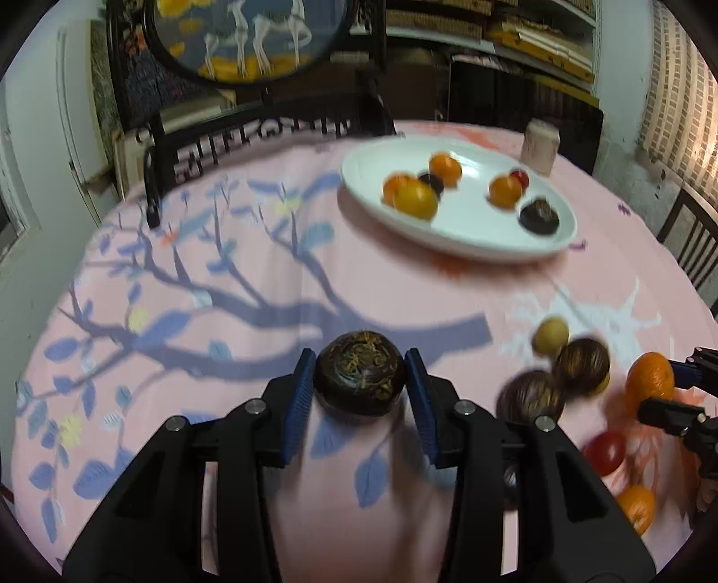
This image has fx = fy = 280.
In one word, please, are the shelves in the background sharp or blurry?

Blurry

Please report the distance between the lens and the spot at (314, 442). (in centimeters) Reply in plain English.

The z-distance from the camera to the spot at (314, 442) is 11.8 centimetres.

Which one is more distant from the lens: the white oval plate seen at (476, 242) or the spot at (492, 115)? Reply in plain English.

From the camera's viewpoint, the farther of the white oval plate seen at (476, 242) and the spot at (492, 115) is the spot at (492, 115).

Work out how far the dark brown wrinkled fruit seen at (359, 371) is from the camera's viewpoint. (in centimeters) Reply in plain English.

Measured from the camera, the dark brown wrinkled fruit seen at (359, 371) is 10.7 centimetres away.

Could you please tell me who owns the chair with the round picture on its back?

Can't tell from the photo.

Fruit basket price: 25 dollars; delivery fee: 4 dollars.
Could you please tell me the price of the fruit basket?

The fruit basket costs 25 dollars.

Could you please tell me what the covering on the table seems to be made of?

It seems to be made of fabric.

Which is nearest the camera out of the spot at (383, 338) and the spot at (203, 98)? Reply in plain English.

In the comparison between the spot at (383, 338) and the spot at (203, 98), the closer to the camera is the spot at (383, 338).

